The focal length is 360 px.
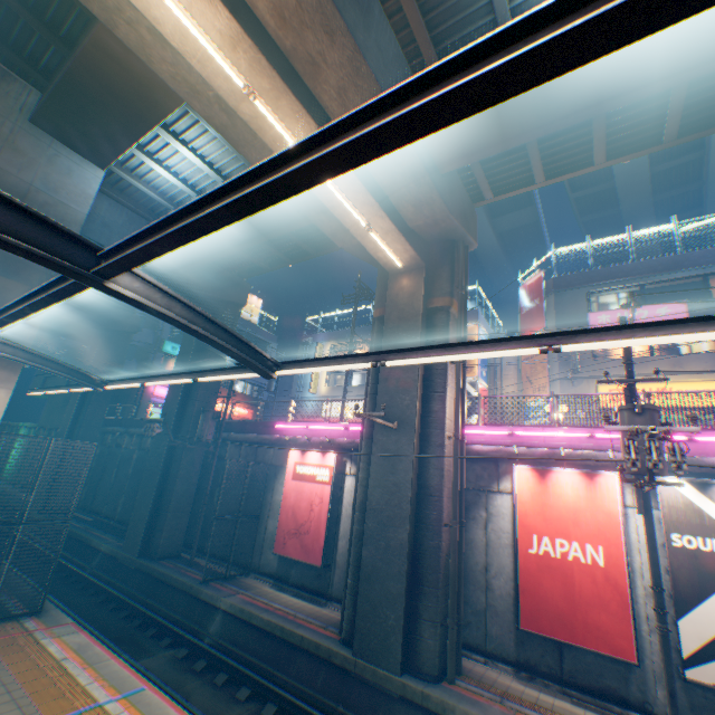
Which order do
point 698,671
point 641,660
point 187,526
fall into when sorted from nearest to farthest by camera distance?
point 698,671 → point 641,660 → point 187,526

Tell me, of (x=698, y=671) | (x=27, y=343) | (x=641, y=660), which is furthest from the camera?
(x=27, y=343)

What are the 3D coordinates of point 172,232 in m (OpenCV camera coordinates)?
(-1.73, -1.16, 3.34)

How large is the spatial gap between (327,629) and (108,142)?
17.1 meters

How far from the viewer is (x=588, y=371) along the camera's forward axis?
1986 centimetres

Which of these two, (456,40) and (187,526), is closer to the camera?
(456,40)

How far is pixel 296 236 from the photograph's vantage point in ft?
57.1

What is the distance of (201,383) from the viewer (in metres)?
19.7

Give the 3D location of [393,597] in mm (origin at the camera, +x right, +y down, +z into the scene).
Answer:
(1020, 6735, 10047)

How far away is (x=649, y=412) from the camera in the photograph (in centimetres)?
838

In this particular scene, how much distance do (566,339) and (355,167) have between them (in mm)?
3198

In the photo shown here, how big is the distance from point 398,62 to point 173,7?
517 cm

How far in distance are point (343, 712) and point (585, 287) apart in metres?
24.3

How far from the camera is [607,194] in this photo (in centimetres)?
3156

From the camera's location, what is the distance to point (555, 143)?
38.0 feet

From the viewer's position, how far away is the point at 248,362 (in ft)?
20.3

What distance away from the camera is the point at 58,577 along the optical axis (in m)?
16.8

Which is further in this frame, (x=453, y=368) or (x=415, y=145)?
(x=453, y=368)

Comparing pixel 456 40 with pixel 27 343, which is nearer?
pixel 456 40

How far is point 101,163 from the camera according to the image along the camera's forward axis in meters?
12.2

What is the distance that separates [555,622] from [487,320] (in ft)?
180

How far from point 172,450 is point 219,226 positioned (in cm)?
1880

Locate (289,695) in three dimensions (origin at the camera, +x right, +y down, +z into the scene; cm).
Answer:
(-179, 894, 945)
